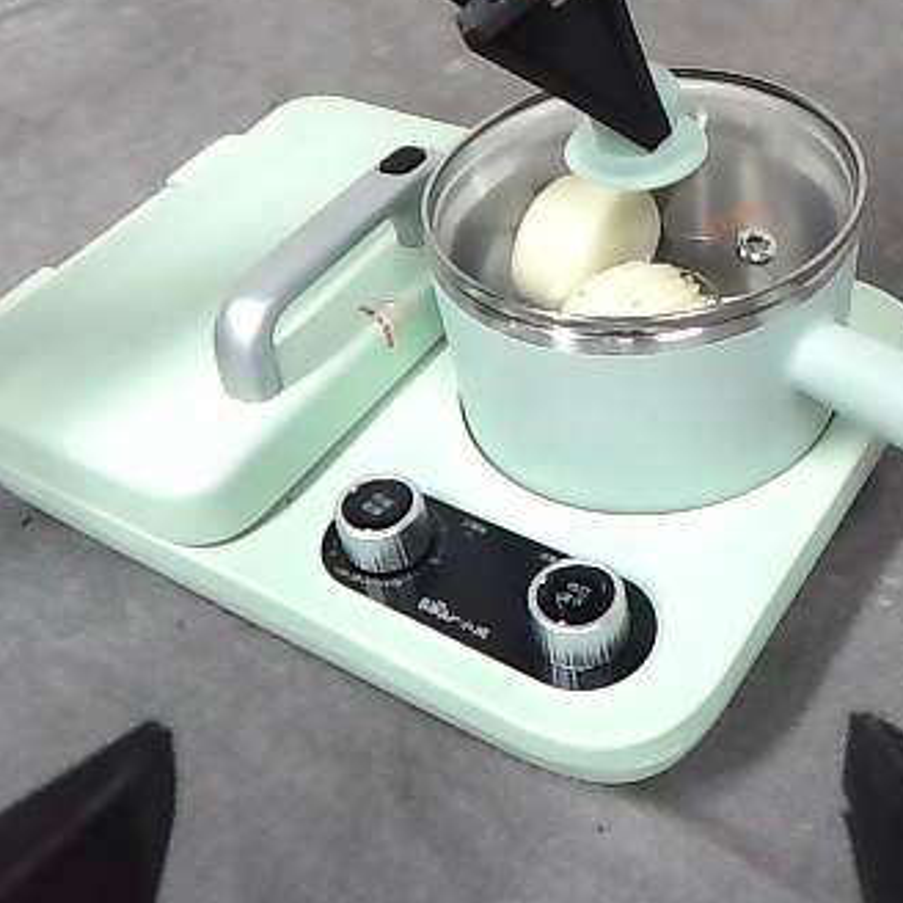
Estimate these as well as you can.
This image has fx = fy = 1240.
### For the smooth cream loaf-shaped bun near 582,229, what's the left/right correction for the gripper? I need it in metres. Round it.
right: 0.03m

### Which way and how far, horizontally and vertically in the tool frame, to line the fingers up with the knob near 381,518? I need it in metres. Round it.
left: 0.04m; down: 0.11m

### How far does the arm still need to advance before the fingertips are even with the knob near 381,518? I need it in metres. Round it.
about 0.30m

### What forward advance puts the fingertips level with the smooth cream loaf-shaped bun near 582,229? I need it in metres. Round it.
about 0.36m

